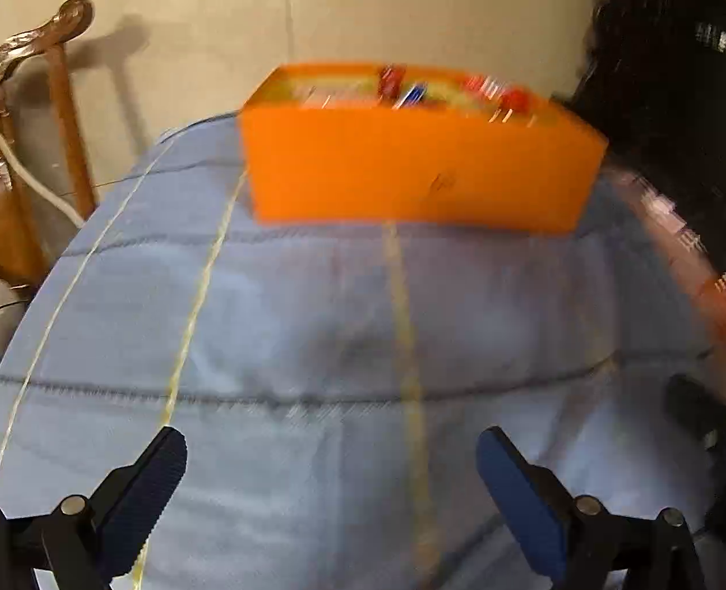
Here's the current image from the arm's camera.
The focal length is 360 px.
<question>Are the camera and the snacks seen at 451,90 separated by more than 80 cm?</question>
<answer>no</answer>
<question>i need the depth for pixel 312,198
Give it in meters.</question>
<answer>0.31 m</answer>
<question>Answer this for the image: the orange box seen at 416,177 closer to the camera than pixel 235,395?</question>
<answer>no</answer>
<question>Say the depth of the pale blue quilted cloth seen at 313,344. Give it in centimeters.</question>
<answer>24 cm</answer>
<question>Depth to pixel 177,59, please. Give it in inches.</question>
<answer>17 in</answer>
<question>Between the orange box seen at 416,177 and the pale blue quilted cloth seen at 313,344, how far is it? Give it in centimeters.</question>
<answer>17 cm</answer>
